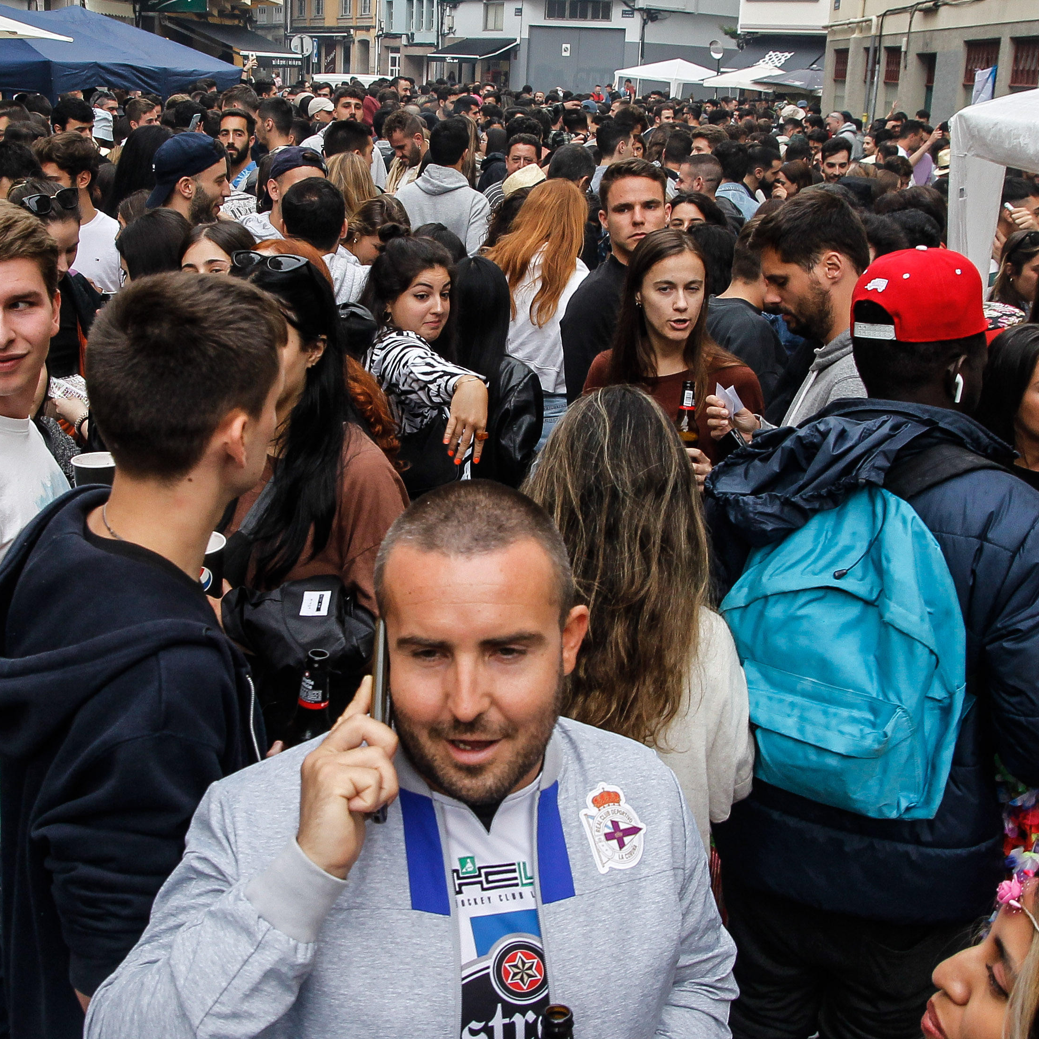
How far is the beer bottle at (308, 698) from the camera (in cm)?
224.1
